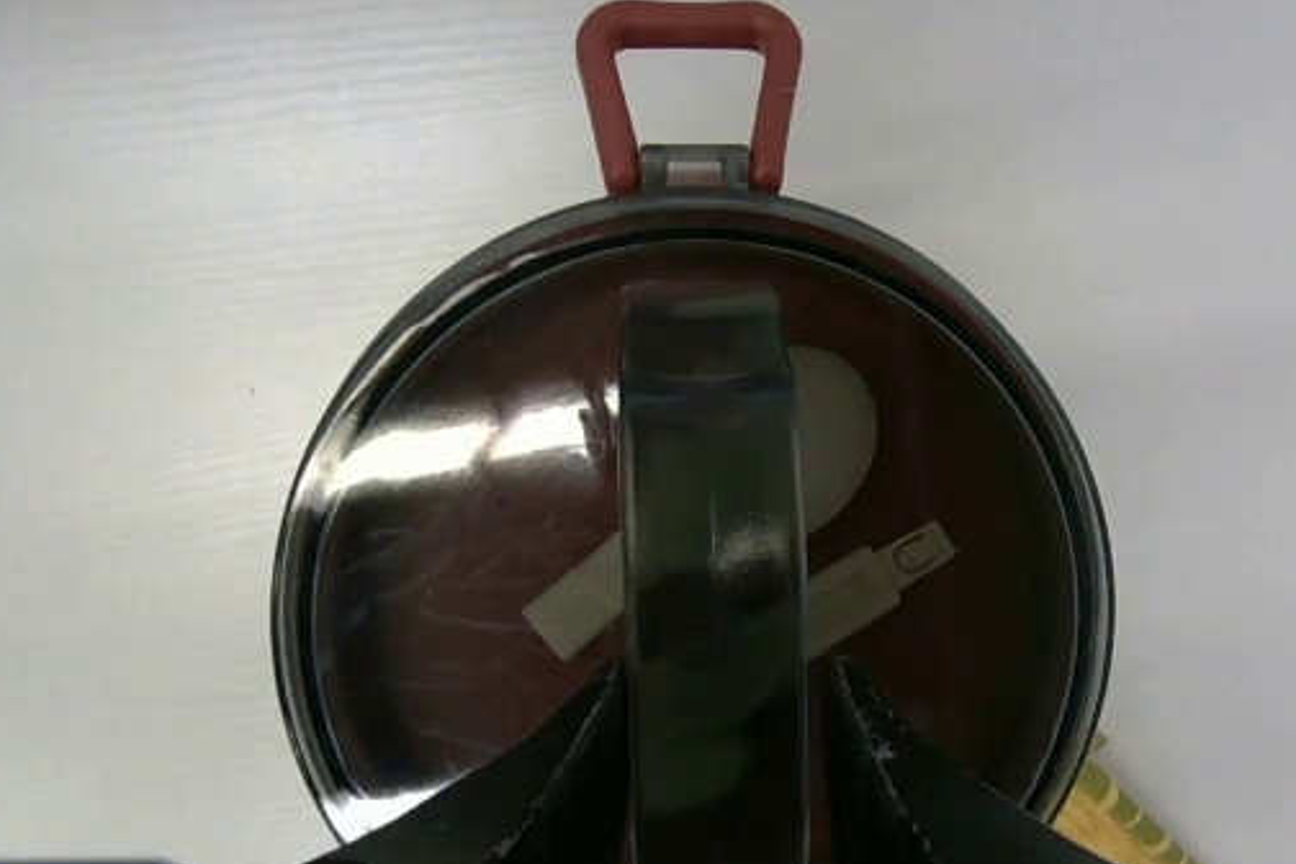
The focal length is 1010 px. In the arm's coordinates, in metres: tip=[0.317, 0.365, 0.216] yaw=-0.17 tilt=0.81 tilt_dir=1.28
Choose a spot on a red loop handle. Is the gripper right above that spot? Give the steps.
Red loop handle: at (626, 24)
Going straight down, the gripper lands at: (722, 677)
Error right in the picture ~ -0.013 m
Error up in the picture ~ 0.106 m
Picture right, in the arm's axes = (cos(yaw), sin(yaw)) = (cos(-0.17), sin(-0.17)) = (0.986, -0.169)
Picture up, in the arm's axes = (-sin(yaw), cos(yaw)) = (0.169, 0.986)
Move = error right * picture right + error up * picture up = -0.013 * (0.986, -0.169) + 0.106 * (0.169, 0.986) = (0.005, 0.107) m
New position = tip + move = (0.317, 0.365) + (0.005, 0.107) = (0.322, 0.472) m
Distance to move = sqrt(0.005**2 + 0.107**2) = 0.107 m
Lined up (within 0.02 m)? 0.107 >= 0.02, so no
